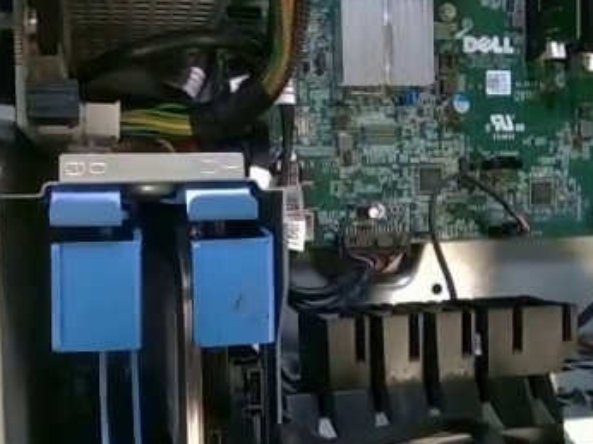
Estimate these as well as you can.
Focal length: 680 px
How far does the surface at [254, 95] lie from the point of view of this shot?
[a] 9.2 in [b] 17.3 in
a
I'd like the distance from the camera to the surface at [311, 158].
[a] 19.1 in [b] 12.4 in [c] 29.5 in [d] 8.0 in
b
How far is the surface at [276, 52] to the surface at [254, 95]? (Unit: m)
0.016 m
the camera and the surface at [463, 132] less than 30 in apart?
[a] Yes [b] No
a
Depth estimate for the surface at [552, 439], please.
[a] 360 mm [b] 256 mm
b
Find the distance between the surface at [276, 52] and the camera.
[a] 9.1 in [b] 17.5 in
a
